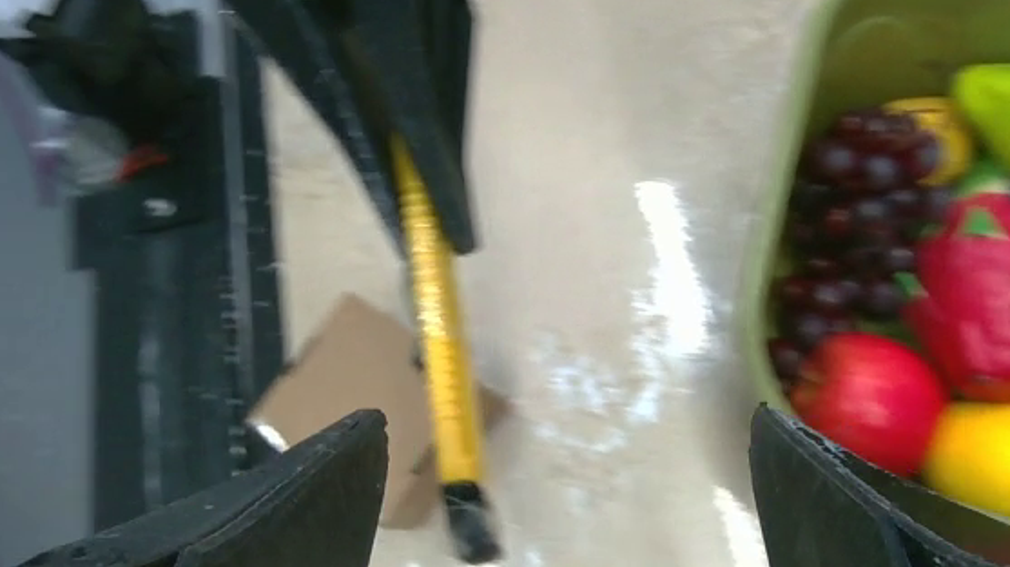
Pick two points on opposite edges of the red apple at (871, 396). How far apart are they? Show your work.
Real size ≈ 7.0 cm
Edge pixels: (805, 363), (932, 426)
Size in pixels = √((932 - 805)² + (426 - 363)²) = 142 px
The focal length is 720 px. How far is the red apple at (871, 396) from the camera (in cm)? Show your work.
Distance = focal length × real size / size in pixels = 720 × 7.0 / 142 = 35.5 cm
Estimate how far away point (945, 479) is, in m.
0.361
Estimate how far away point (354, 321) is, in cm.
44.4
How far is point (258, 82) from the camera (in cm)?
58.2
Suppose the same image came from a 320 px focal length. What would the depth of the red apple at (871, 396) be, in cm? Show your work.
Distance = focal length × real size / size in pixels = 320 × 7.0 / 142 = 15.8 cm
